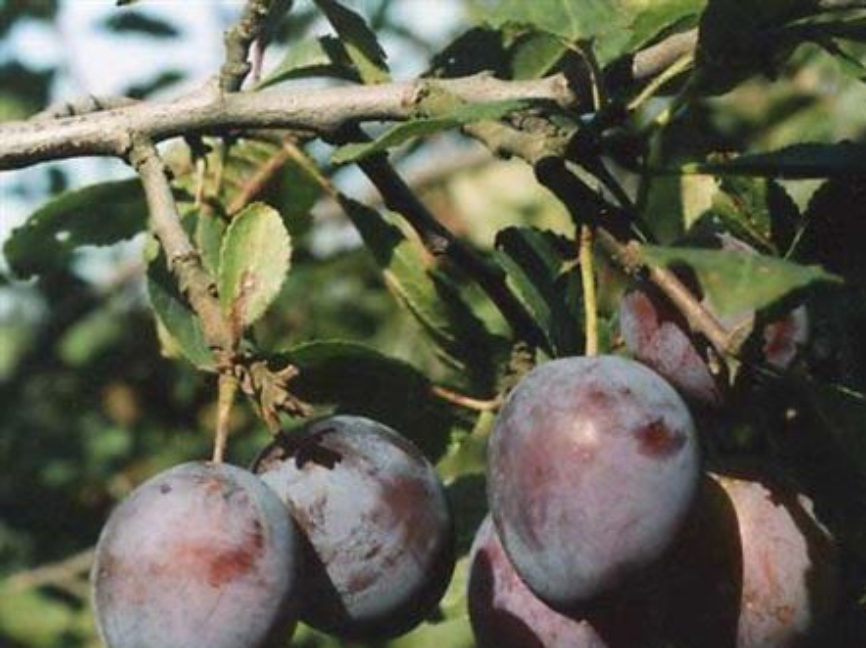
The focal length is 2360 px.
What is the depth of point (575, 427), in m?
0.38
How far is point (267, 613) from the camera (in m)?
0.39
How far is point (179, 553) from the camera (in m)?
0.39
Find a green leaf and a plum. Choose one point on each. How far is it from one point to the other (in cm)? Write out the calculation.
Green leaf: pixel (833, 161), depth: about 38.9 cm
Plum: pixel (590, 476), depth: about 37.8 cm
Difference in the image plane: about 6.6 cm
Depth difference = 38.9 - 37.8 = 1.1 cm
Straight-line distance = sqrt(difference in the image plane^2 + depth difference^2) = sqrt(6.6^2 + 1.1^2) = 6.7 cm
